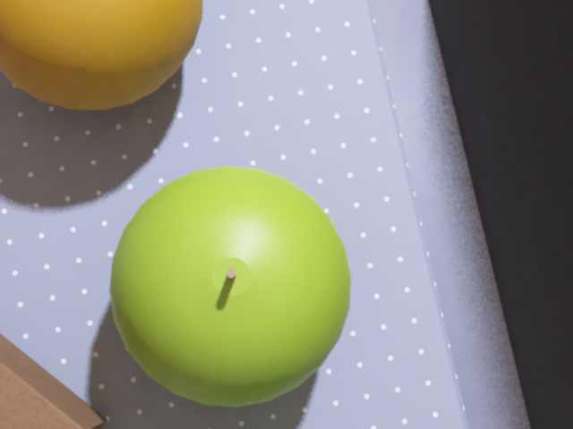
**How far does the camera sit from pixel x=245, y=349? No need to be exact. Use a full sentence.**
The depth of pixel x=245, y=349 is 260 mm.

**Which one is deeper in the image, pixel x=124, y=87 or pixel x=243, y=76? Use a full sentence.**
Looking at pixel x=243, y=76 and pixel x=124, y=87, the one further back is pixel x=243, y=76.

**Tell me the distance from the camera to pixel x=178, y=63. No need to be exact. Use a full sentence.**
From the look of it, pixel x=178, y=63 is 300 mm from the camera.

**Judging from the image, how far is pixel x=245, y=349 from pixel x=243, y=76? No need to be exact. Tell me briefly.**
Straight-line distance, pixel x=245, y=349 to pixel x=243, y=76: 115 mm.

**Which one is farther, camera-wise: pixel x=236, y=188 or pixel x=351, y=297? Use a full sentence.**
Between pixel x=236, y=188 and pixel x=351, y=297, the more distant from the lens is pixel x=351, y=297.

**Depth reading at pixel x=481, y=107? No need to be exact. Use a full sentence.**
Measured from the camera, pixel x=481, y=107 is 1098 mm away.

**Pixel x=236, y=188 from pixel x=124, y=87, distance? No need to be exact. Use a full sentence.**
Pixel x=236, y=188 and pixel x=124, y=87 sit about 50 mm from each other.

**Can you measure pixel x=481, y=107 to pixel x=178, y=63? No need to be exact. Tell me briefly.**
Straight-line distance, pixel x=481, y=107 to pixel x=178, y=63: 842 mm.

